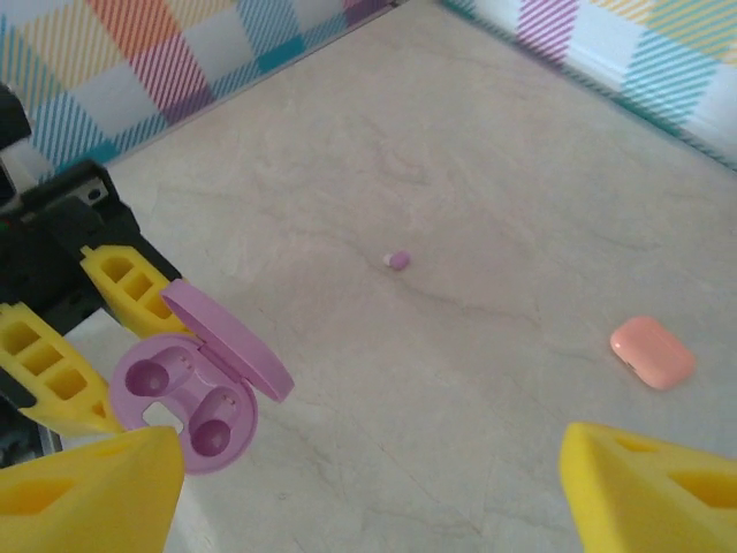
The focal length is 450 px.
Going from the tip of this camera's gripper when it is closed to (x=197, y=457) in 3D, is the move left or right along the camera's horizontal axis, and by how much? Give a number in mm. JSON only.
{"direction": "left", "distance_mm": 61}

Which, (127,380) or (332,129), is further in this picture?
(332,129)

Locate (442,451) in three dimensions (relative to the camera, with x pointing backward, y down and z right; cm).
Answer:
(-37.9, 14.5, 6.7)

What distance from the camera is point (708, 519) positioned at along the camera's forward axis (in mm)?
57

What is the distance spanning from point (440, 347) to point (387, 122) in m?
0.315

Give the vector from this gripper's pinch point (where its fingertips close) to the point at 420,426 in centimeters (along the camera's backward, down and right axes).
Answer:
(-29.9, 9.4, 4.9)

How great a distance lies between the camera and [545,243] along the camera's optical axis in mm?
462

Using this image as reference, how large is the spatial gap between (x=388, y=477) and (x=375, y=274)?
0.197m

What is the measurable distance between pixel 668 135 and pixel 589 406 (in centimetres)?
33.7

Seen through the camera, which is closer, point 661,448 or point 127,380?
point 661,448

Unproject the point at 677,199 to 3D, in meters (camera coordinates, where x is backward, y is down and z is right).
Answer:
(-0.463, -0.081, 0.325)

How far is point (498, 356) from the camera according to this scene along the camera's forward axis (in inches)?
16.19

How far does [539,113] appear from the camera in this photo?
0.554 m

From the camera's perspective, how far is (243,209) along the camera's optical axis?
0.552 metres

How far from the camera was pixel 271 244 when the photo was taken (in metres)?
0.517

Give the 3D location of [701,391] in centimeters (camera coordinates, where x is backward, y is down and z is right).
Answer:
(-37.0, 9.3, 27.9)

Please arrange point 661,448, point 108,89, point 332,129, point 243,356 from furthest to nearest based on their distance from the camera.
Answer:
1. point 108,89
2. point 332,129
3. point 243,356
4. point 661,448

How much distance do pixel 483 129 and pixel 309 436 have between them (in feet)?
1.336

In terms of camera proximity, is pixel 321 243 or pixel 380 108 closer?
pixel 321 243

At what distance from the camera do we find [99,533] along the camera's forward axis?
0.219 feet

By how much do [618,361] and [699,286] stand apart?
0.364 feet

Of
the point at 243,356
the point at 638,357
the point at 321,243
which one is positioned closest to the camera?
the point at 243,356

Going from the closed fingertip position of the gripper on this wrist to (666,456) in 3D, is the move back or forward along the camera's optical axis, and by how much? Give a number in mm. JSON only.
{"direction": "back", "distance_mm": 20}

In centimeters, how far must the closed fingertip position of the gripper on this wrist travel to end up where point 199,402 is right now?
10.1

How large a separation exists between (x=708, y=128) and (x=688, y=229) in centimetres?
13.2

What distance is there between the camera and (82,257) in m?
0.180

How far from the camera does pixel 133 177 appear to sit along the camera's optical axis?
2.011 feet
